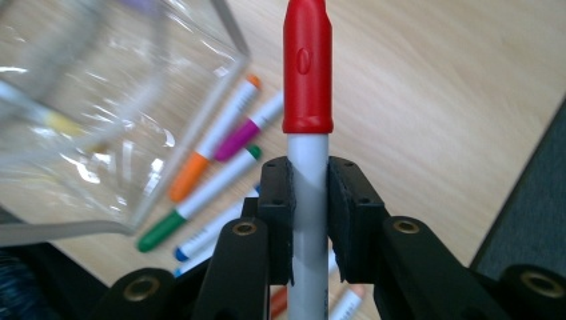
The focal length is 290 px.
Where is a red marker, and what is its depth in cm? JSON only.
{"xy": [307, 30], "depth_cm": 9.6}
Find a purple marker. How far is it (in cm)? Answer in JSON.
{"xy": [266, 115], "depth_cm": 26.5}
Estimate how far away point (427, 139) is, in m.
0.28
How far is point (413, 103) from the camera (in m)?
0.28
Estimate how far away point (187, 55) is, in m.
0.29
